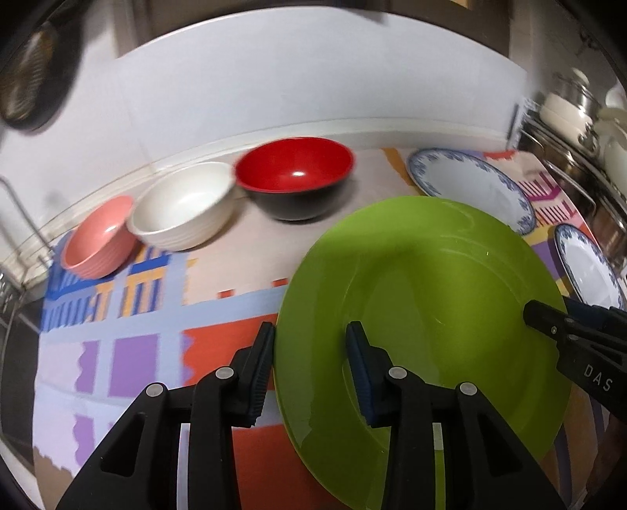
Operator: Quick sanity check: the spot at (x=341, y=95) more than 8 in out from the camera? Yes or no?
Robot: yes
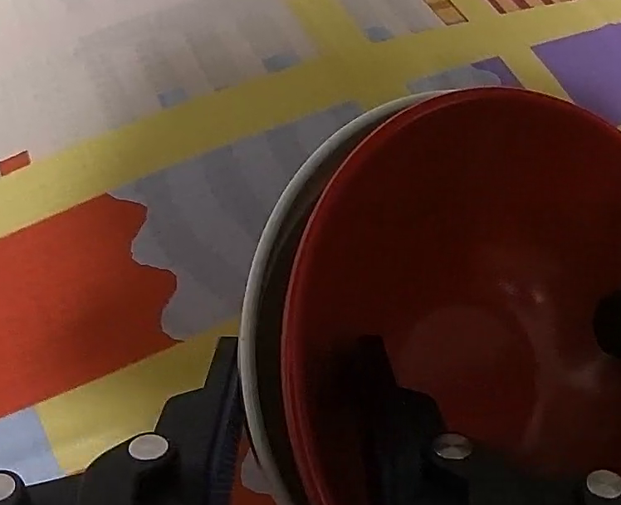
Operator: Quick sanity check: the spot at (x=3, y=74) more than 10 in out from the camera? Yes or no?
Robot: no
